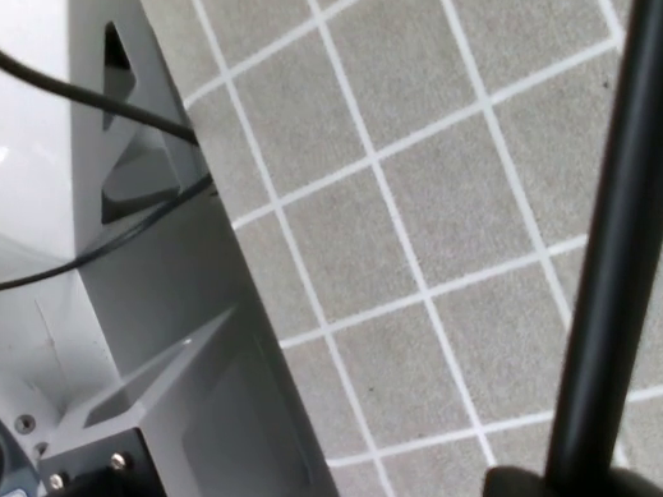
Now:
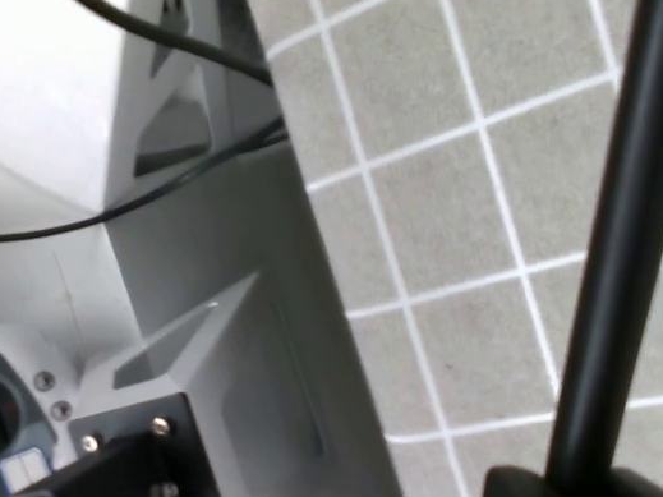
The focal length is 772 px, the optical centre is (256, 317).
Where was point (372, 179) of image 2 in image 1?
[285, 215]
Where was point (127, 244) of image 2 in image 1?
[100, 288]
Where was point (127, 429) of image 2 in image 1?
[89, 466]
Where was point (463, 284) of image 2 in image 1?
[374, 309]
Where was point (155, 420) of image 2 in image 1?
[113, 456]
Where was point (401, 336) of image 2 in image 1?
[326, 363]
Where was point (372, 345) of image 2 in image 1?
[301, 373]
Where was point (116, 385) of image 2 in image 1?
[86, 424]
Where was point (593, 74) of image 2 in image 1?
[466, 105]
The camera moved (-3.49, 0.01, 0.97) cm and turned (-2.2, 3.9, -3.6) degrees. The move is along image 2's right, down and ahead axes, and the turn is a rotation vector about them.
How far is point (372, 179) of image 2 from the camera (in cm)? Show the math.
In image 1: (285, 215)
Lens distortion: small
Without the rotation = (285, 215) rotated by (2.2, -3.9, 3.6) degrees = (240, 185)
Disparity in x = 240 - 372 = -132 px
Pixels from centre = 240 - 256 = -16 px
Depth = (focal length * move right - pixels from centre * move ahead) / disparity = (772 * (-3.49) - (-16) * 0.97) / (-132) = (-2694.28 - (-15.52)) / (-132) = -2678.76 / (-132) = 20.3 cm
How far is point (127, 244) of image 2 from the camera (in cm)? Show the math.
In image 1: (100, 288)
Lens distortion: small
Without the rotation = (100, 288) rotated by (2.2, -3.9, 3.6) degrees = (47, 246)
Disparity in x = 47 - 127 = -80 px
Pixels from centre = 47 - 256 = -209 px
Depth = (focal length * move right - pixels from centre * move ahead) / disparity = (772 * (-3.49) - (-209) * 0.97) / (-80) = (-2694.28 - (-202.73)) / (-80) = -2491.55 / (-80) = 31.1 cm
